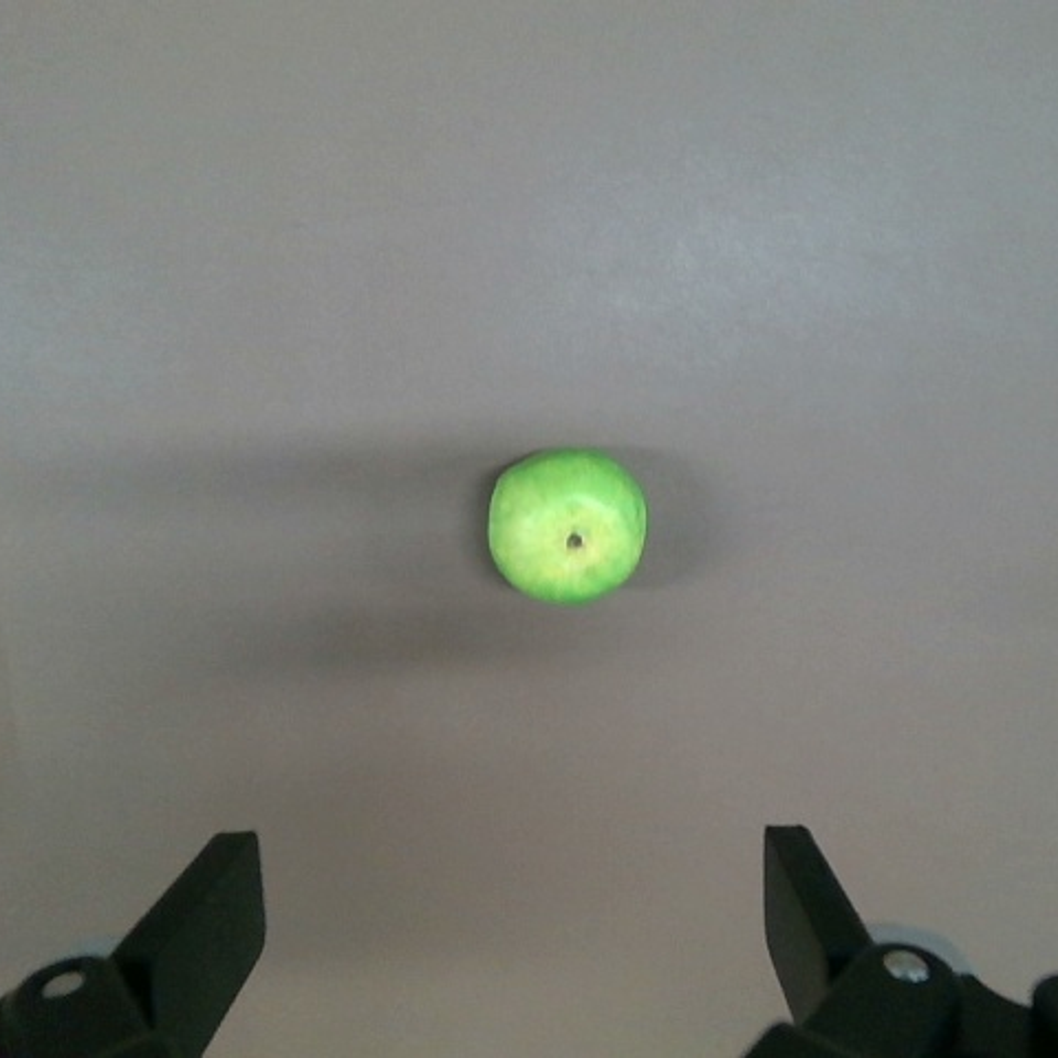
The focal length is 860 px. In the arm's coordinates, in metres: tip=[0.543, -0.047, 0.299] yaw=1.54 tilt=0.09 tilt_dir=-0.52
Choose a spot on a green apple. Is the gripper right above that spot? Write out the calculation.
Green apple: pixel (567, 530)
Where the gripper would land: (562, 561)
Offset right in the image: about 0.003 m
Offset up in the image: about 0.015 m
Image right, in the arm's axes = (cos(yaw), sin(yaw)) = (cos(1.54), sin(1.54)) = (0.031, 1.000)
Image up, in the arm's axes = (-sin(yaw), cos(yaw)) = (-1.000, 0.031)
Move = offset right * image right + offset up * image up = 0.003 * (0.031, 1.000) + 0.015 * (-1.000, 0.031) = (-0.015, 0.003) m
New position = tip + move = (0.543, -0.047) + (-0.015, 0.003) = (0.528, -0.044) m
Length of the move = sqrt((-0.015)^2 + 0.003^2) = 0.015 m
Lined up (within 0.02 m)? 0.015 < 0.02, so yes
